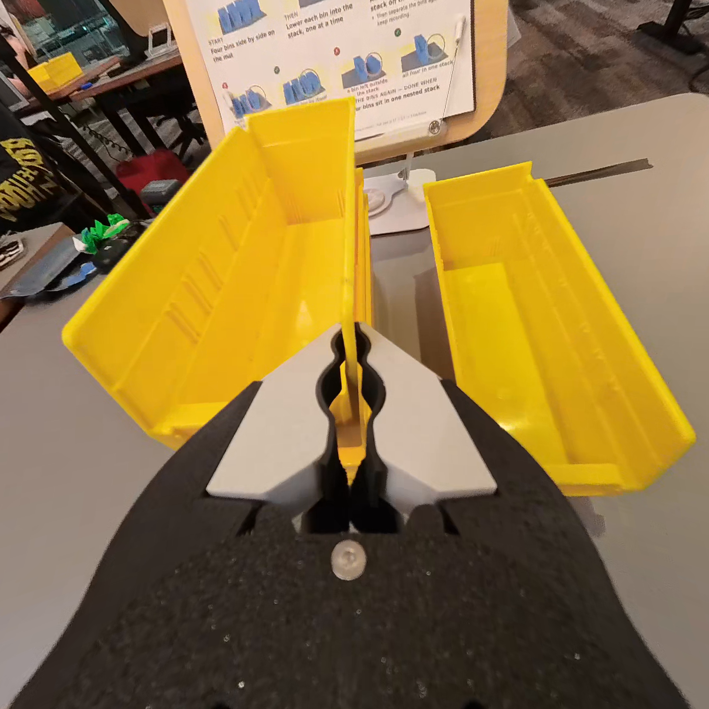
- Give me the direct distance from the single yellow bin at (537, 326) to pixel (3, 640). Give it in inches. No need to be exact.
= 22
- At what distance from the camera does the wooden board at (487, 67) appear? Give it in inches. No need to be exact.
= 12
- Find the distance between the wooden board at (487, 67) and pixel (380, 231). Give it in inches. No need to be exact.
= 8
- camera distance: the single yellow bin at (537, 326) less than pixel (125, 4)?
= yes
- camera to pixel (229, 63) distance pls
Give it in inches. No need to be exact.
= 13
- What's the 3D distance pixel (247, 140) to pixel (110, 483)? Give it in inches. No need to be exact.
= 15
- Give me the depth of pixel (3, 640). Give it in inches. No need to be exact.
= 10
